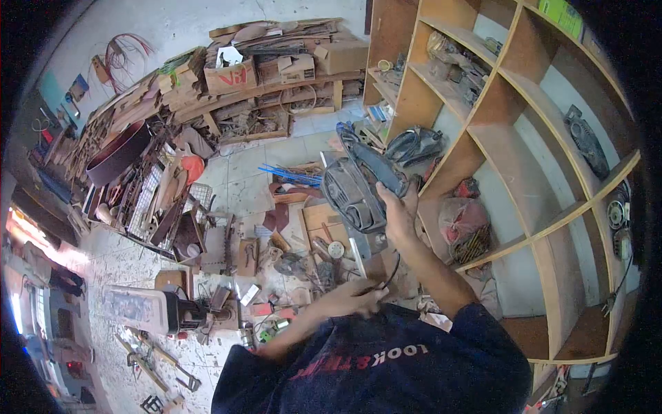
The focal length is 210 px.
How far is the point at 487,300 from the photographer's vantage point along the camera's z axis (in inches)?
29.00

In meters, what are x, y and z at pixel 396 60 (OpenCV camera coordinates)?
(0.428, -0.905, 0.930)

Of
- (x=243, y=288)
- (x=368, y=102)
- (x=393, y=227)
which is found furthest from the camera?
(x=243, y=288)

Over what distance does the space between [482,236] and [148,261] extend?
2537 millimetres

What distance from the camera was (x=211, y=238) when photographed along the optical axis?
4.946ft

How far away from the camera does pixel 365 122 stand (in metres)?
1.389

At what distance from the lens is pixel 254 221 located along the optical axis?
5.349ft

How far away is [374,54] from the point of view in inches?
35.16

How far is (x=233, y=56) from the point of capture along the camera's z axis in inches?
48.59

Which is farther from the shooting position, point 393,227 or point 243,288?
point 243,288

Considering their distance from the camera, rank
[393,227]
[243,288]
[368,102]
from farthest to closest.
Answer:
[243,288]
[368,102]
[393,227]

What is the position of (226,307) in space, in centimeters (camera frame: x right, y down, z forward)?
(-69.6, 65.6, 130.4)

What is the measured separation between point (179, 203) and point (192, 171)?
185mm

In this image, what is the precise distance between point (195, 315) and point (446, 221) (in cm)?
118.4

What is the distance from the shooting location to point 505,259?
0.715 meters

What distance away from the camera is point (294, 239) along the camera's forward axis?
1.567 meters

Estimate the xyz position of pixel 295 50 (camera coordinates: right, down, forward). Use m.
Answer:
(-0.250, -1.501, 1.475)

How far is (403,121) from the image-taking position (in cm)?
96.9

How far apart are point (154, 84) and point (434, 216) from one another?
7.591 feet

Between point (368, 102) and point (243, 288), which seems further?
point (243, 288)

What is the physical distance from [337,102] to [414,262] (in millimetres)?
2033

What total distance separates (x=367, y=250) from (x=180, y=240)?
116.5cm
